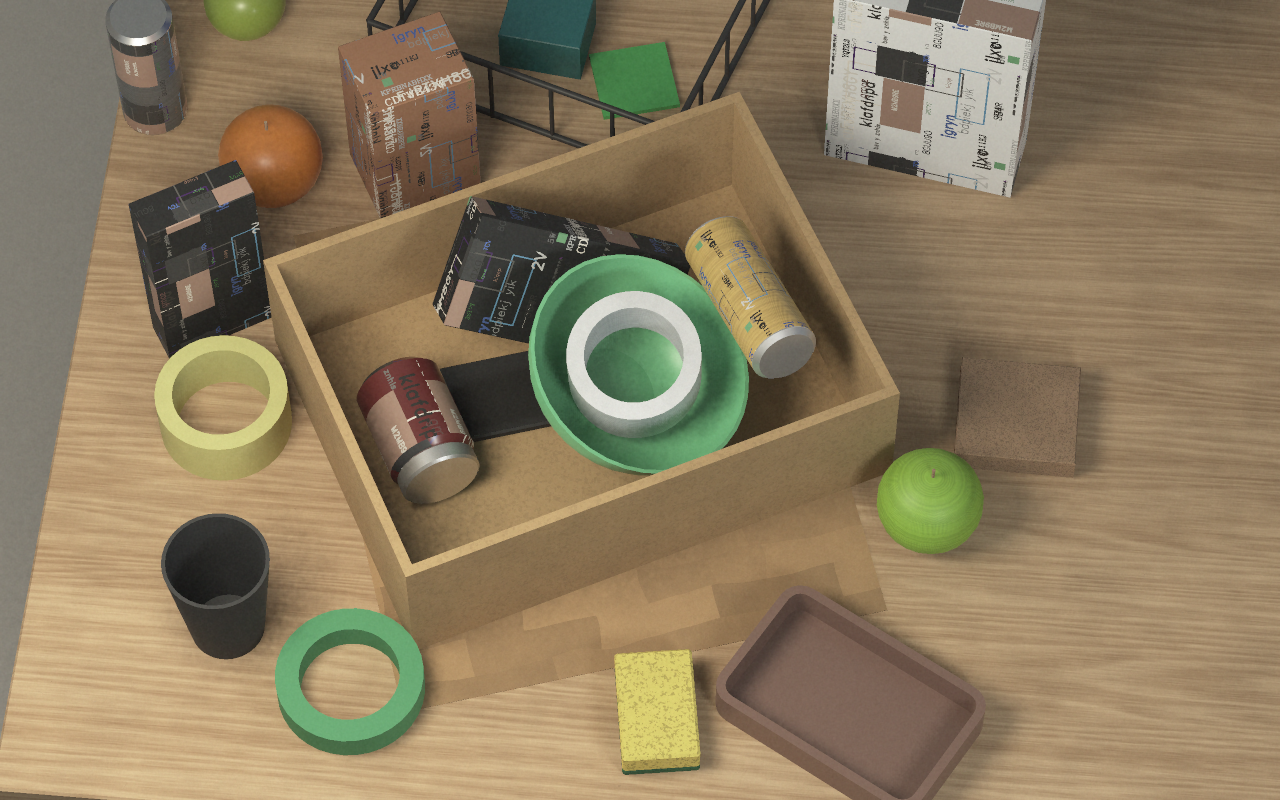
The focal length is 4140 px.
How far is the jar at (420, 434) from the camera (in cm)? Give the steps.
Physical size: about 11.3 cm
Opposite edges: (387, 363), (449, 496)
Apparent size = sqrt((449 - 387)^2 + (496 - 363)^2) = 147 px
Distance = focal length * physical size / apparent size = 4140 * 11.3 / 147 = 318.2 cm
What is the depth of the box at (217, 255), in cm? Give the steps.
Physical size: about 9.6 cm
Opposite edges: (142, 271), (261, 247)
Apparent size = sqrt((261 - 142)^2 + (271 - 247)^2) = 121 px
Distance = focal length * physical size / apparent size = 4140 * 9.6 / 121 = 328.5 cm
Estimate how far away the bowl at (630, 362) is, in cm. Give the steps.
Physical size: about 17.2 cm
Opposite edges: (573, 268), (690, 460)
Apparent size = sqrt((690 - 573)^2 + (460 - 268)^2) = 225 px
Distance = focal length * physical size / apparent size = 4140 * 17.2 / 225 = 316.5 cm
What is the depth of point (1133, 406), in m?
3.25
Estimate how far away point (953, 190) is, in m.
3.35
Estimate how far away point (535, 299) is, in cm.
318.5
